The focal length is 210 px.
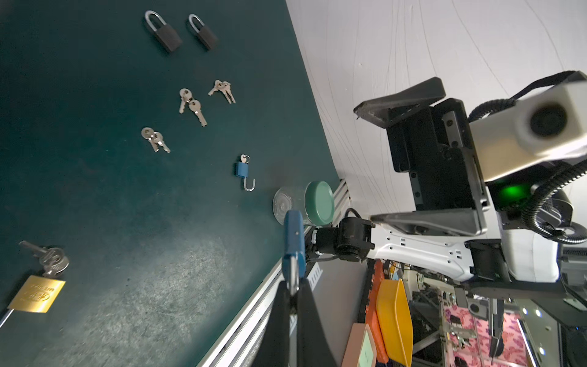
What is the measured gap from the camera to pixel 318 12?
653 millimetres

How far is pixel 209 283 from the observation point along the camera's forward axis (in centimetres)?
31.2

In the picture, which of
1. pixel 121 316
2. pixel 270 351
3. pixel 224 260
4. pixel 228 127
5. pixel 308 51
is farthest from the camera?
pixel 308 51

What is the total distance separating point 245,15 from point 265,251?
0.491m

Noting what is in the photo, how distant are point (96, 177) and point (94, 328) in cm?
14.5

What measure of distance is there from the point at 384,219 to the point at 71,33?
371 mm

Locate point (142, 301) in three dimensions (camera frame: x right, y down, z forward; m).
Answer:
(-0.174, 0.140, 0.244)

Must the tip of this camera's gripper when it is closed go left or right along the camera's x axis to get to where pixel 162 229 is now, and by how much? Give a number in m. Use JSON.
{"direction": "left", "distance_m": 0.167}

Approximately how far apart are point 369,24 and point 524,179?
1.812 ft

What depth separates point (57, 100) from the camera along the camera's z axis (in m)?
0.212

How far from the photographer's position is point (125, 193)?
24.6 cm

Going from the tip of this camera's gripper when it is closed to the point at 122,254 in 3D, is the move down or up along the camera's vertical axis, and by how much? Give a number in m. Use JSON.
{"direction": "down", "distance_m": 0.034}

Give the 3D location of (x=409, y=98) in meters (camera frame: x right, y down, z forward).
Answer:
(0.106, -0.063, 0.182)

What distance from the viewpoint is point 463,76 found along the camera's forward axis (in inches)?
20.80

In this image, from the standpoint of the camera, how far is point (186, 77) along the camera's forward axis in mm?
331

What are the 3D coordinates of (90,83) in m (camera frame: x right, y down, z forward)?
(-0.228, -0.099, 0.235)

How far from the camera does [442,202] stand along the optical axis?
7.47 inches

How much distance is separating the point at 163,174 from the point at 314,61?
61.7 centimetres

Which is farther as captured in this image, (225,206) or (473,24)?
(473,24)

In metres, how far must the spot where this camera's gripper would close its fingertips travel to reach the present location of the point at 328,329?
0.571

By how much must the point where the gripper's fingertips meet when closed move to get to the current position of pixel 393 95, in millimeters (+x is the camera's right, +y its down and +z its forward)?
(92, -116, 87)

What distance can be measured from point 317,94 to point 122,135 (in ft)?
2.029

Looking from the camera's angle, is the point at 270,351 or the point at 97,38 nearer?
the point at 270,351

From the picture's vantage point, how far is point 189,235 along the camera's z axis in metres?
0.299

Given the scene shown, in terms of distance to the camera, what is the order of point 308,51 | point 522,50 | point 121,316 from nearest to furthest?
point 121,316 < point 522,50 < point 308,51

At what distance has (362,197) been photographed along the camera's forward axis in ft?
2.560

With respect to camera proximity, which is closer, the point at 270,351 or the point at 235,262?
the point at 270,351
